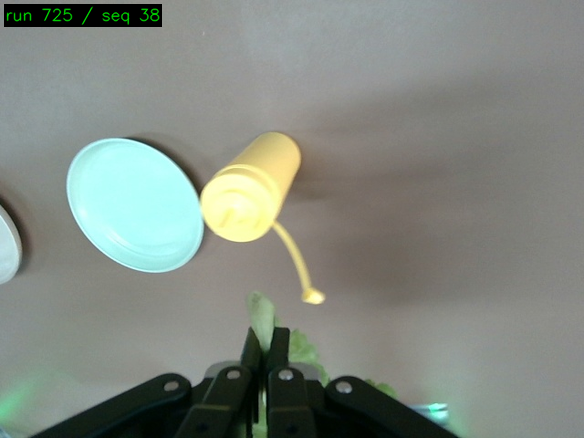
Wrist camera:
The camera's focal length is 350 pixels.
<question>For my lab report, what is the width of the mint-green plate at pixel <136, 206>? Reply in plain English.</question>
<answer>About 0.199 metres across.</answer>
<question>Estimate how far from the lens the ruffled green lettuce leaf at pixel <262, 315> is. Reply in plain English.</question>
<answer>I'd estimate 0.156 metres.</answer>
